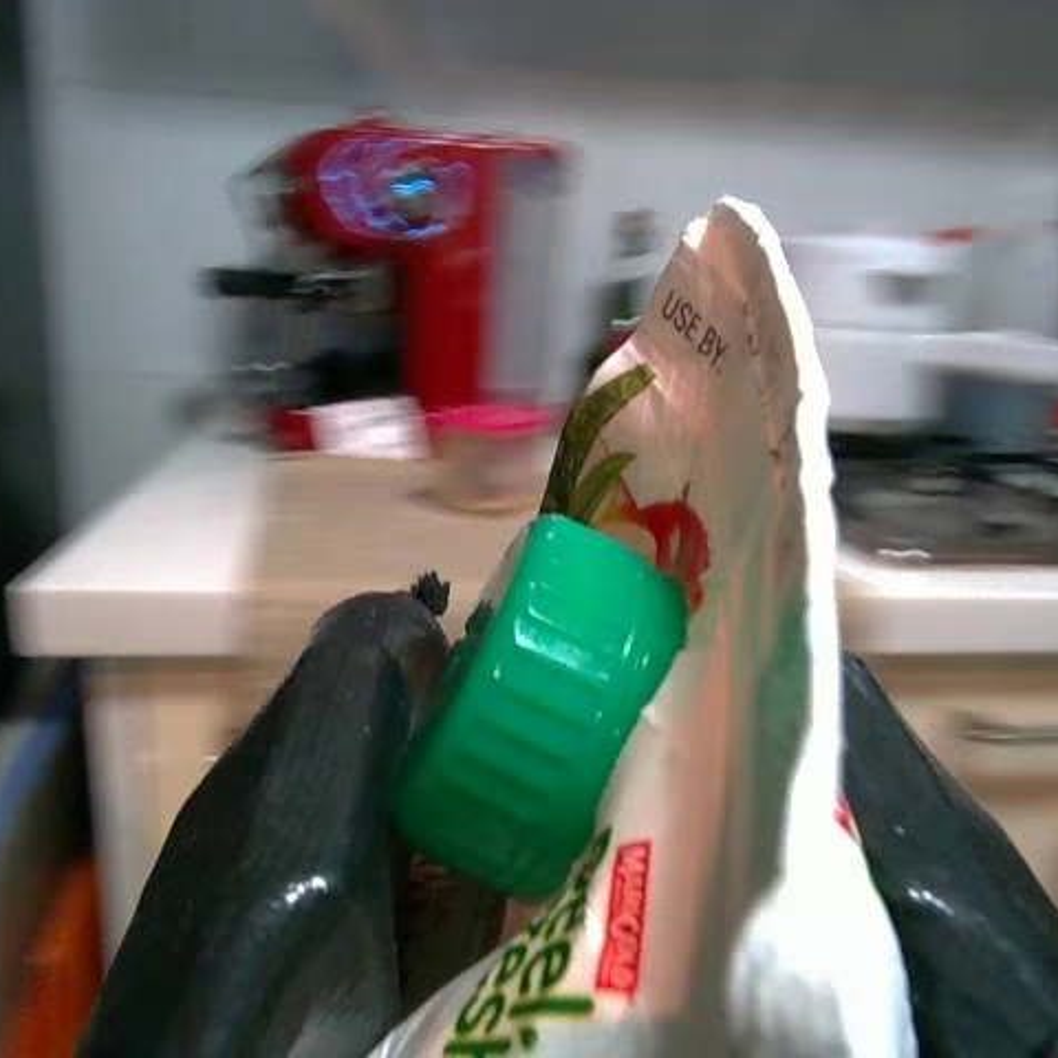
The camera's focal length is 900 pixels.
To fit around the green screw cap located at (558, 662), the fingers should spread 1.5 cm.
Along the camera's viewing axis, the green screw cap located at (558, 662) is 6.6 cm out.
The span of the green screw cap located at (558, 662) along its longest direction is 2.8 cm.
